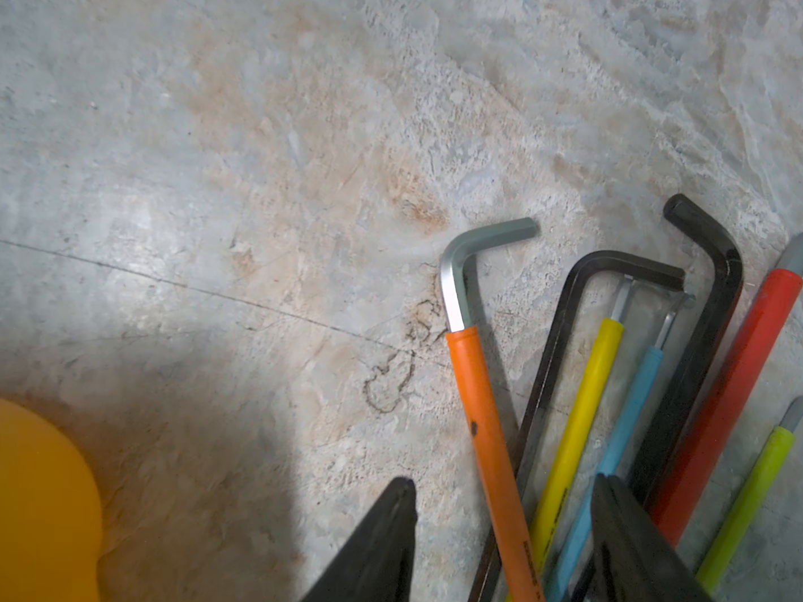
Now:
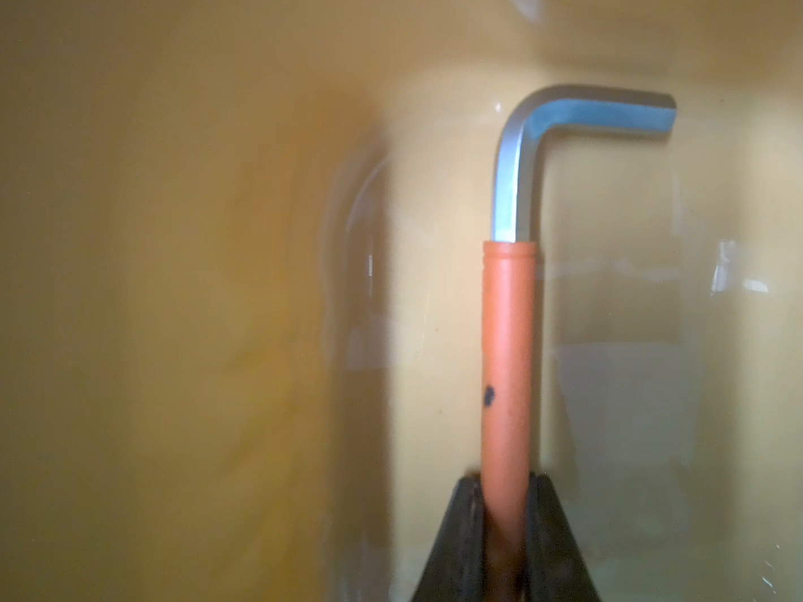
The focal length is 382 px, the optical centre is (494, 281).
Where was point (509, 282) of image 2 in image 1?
moved
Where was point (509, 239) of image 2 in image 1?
moved
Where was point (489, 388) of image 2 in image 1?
moved
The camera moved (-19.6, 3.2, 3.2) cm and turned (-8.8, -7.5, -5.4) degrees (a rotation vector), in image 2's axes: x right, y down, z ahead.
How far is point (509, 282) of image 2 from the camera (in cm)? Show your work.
Match in image 1: it moved, so can't triangulate
Depth by eye ≈ 7.6 cm
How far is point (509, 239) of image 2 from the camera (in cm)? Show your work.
Match in image 1: it moved, so can't triangulate
Depth by eye ≈ 7.8 cm
